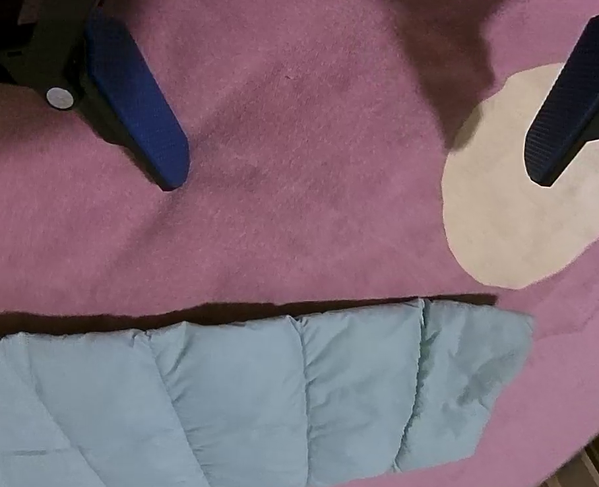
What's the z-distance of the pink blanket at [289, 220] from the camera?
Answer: 12.8 centimetres
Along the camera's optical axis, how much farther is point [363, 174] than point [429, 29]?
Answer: 2.2 centimetres
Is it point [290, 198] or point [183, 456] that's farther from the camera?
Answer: Point [183, 456]
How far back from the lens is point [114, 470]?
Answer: 15.9 centimetres
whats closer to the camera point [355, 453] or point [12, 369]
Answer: Point [12, 369]
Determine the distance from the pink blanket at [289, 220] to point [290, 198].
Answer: 0.8 centimetres
